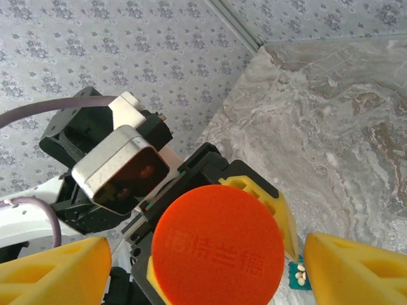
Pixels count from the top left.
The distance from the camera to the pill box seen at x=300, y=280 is 36 cm.
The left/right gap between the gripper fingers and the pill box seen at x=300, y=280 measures 14 cm to the right.
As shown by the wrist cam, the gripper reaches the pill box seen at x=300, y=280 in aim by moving down.
